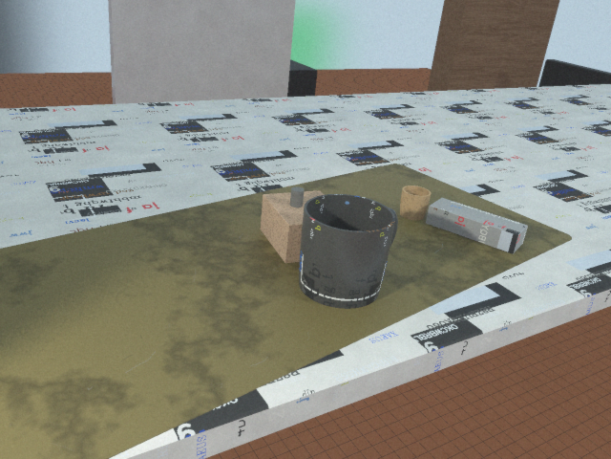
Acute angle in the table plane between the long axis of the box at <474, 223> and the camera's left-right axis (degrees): 36
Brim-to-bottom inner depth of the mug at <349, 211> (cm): 7.2
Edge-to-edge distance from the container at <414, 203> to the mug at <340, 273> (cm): 12.6
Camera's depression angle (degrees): 26
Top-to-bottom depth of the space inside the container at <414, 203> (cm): 2.9
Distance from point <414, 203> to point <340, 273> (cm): 23.6
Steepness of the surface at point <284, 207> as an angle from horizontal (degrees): 0
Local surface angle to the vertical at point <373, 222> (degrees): 1
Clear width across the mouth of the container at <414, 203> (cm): 3.1
